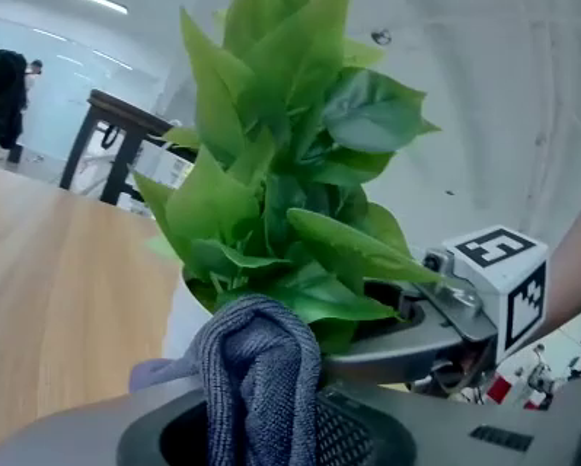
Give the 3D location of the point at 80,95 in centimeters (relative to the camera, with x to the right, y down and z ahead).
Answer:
(-358.0, -266.6, 263.8)

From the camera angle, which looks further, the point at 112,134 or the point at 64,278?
the point at 112,134

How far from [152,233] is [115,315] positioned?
1.105 ft

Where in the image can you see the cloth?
[261,404]

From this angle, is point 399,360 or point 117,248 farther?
point 117,248

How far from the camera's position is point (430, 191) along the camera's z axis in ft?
16.460

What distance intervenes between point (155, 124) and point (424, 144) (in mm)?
4789

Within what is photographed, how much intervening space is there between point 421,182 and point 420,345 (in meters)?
6.074

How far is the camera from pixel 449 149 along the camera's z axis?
11.864ft

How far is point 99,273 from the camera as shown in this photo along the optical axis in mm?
215

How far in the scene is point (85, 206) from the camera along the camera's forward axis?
0.364m

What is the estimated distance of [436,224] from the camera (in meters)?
4.813

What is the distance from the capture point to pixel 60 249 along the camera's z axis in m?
0.195

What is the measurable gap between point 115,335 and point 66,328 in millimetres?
46

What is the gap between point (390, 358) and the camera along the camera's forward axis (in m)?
0.110

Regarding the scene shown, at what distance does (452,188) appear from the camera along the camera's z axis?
15.170 feet

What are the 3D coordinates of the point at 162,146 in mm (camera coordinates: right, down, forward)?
(-401, -292, 626)
